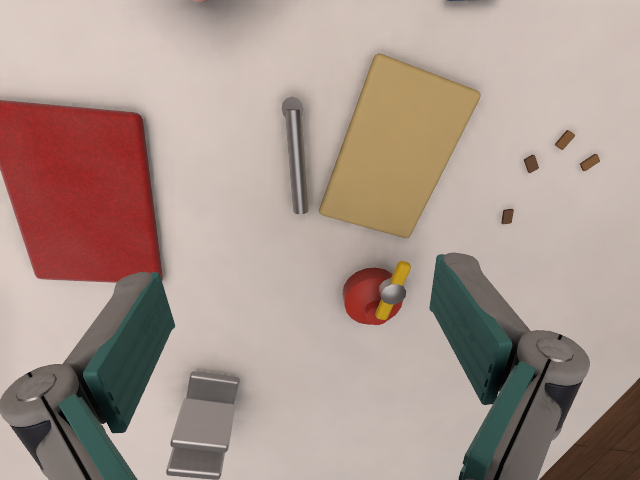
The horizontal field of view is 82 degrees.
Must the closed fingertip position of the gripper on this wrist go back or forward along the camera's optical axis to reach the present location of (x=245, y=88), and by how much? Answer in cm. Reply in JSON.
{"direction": "forward", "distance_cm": 11.1}

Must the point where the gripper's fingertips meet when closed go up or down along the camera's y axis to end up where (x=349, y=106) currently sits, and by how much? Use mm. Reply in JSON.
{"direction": "up", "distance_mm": 111}

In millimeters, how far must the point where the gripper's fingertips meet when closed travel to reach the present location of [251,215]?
168

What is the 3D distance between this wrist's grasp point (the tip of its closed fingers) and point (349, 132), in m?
0.157

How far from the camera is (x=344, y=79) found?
0.247 meters

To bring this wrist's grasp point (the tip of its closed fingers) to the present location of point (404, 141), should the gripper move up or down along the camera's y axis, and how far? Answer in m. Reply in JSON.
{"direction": "up", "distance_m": 0.088}

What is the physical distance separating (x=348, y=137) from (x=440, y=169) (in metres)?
0.074

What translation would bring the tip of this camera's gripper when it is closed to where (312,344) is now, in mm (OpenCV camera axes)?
(-1, 85, 229)

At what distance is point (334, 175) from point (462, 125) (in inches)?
3.79

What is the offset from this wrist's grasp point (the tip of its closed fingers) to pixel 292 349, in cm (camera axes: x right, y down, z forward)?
(-2.1, 9.1, 23.0)

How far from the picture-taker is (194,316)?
0.338 m

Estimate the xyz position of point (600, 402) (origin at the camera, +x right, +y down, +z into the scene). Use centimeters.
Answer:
(33.4, 19.3, 43.7)

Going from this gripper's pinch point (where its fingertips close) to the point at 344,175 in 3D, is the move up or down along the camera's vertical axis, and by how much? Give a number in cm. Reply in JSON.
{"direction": "up", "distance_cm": 6.6}

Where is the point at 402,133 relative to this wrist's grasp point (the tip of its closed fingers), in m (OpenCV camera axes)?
(0.065, -0.093, 0.124)

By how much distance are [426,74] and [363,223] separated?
114 millimetres

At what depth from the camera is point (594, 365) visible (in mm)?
404

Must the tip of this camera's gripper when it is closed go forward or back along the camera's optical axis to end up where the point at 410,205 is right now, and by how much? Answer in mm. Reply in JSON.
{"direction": "forward", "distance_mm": 152}

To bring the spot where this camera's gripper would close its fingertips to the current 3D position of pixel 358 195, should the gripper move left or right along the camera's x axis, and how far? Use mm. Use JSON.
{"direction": "right", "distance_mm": 36}

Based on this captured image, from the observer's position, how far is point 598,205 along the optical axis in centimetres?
30.6

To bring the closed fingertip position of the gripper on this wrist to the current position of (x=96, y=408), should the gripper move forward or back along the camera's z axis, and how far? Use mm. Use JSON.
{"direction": "back", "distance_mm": 35}
